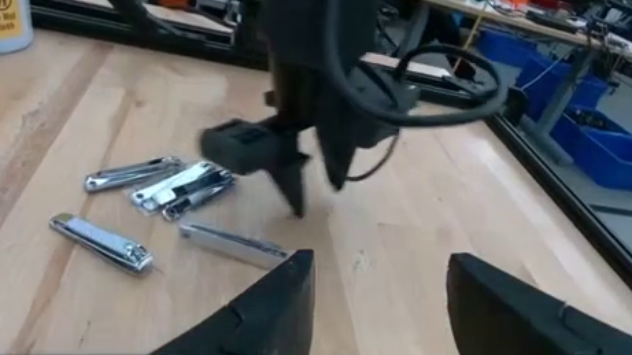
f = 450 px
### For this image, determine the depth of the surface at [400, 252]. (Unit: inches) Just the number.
14.8

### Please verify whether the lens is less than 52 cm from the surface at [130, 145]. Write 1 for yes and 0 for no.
1

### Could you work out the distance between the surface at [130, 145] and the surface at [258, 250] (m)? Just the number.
0.165

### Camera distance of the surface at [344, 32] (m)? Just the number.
0.238

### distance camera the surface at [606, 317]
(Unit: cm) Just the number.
37.1

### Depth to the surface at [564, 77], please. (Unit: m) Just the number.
2.979

